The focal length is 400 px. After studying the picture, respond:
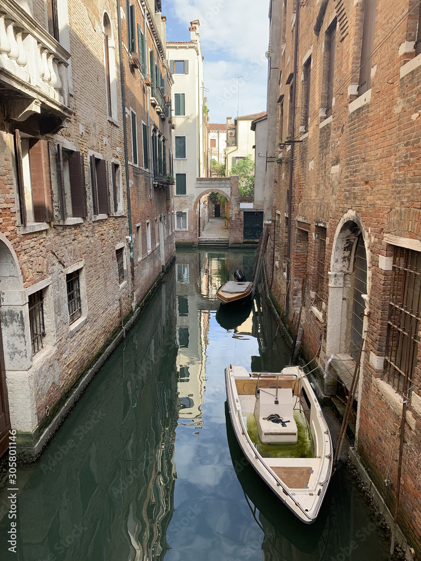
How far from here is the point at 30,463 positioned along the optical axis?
17.2ft

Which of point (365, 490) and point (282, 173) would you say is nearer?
point (365, 490)

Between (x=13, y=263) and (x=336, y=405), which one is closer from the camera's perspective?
(x=13, y=263)

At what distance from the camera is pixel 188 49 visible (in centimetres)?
2672

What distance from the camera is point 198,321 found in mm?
12570

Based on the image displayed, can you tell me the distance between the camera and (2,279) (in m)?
4.90

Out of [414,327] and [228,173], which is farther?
[228,173]

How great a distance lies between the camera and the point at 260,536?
4.37m

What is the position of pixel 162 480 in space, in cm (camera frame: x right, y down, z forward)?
(-64, 265, 529)

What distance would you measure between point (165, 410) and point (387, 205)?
5046 millimetres

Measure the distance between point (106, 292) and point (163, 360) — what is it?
6.80 ft

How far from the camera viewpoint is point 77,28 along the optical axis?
7.23 metres

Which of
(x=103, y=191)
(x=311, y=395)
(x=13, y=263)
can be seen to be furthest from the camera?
(x=103, y=191)

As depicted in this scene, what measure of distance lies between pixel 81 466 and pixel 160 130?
617 inches

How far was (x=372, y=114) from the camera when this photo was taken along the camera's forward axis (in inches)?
187

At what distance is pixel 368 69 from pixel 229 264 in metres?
17.1

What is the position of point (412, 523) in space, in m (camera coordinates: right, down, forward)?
(1.84, 2.22, 3.65)

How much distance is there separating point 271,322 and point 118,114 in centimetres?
727

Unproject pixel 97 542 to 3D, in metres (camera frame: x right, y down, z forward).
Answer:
(-1.21, 2.81, 4.28)

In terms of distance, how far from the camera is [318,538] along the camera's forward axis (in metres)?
4.29

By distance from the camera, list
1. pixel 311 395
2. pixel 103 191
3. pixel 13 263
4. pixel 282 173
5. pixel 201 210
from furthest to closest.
pixel 201 210 → pixel 282 173 → pixel 103 191 → pixel 311 395 → pixel 13 263

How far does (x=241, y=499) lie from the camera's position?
4949 mm

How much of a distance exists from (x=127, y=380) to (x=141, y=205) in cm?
681
